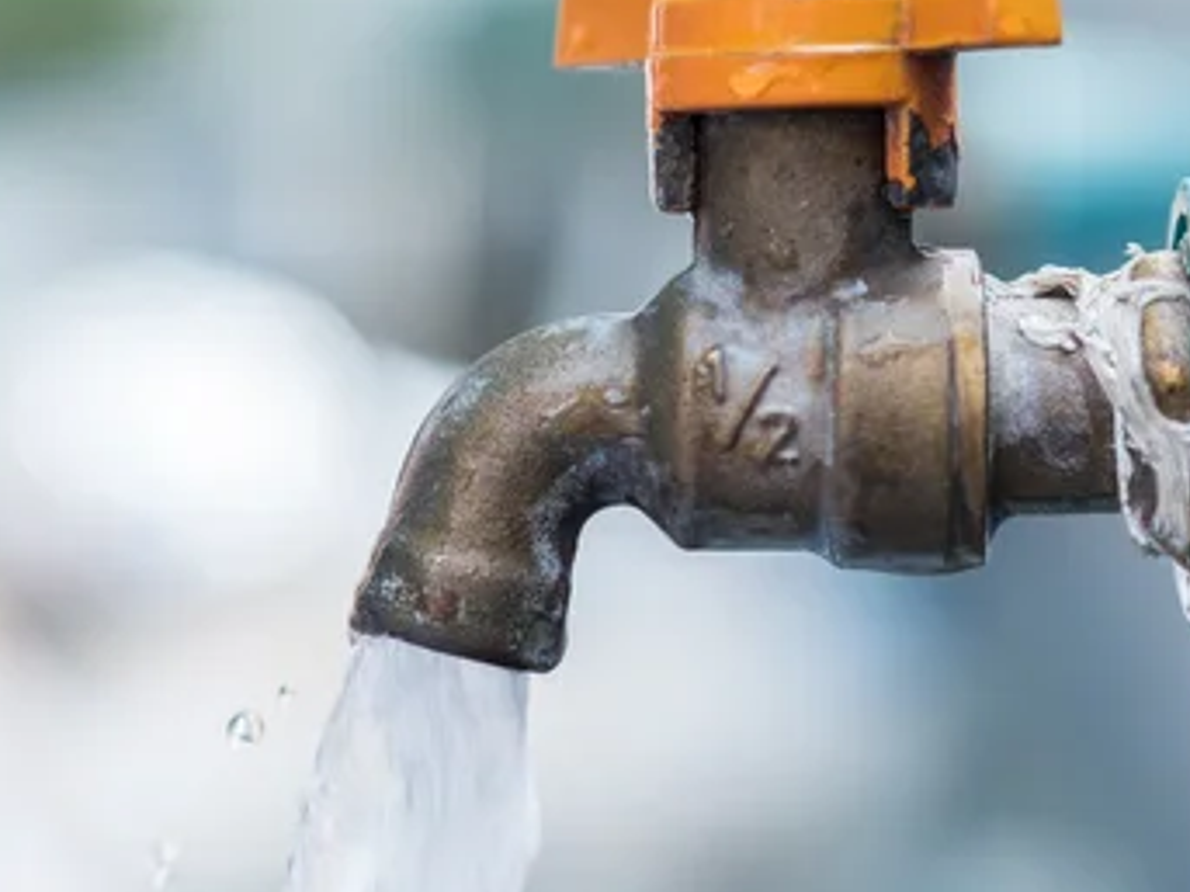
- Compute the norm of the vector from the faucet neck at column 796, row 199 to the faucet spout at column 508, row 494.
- 1.4 inches
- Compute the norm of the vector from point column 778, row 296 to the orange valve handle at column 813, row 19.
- 1.0 inches
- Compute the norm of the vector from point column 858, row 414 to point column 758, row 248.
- 0.7 inches
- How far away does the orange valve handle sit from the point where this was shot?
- 10.3 inches
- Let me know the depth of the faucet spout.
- 10.7 inches
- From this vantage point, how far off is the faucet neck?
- 10.6 inches
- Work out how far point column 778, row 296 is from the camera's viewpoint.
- 10.6 inches
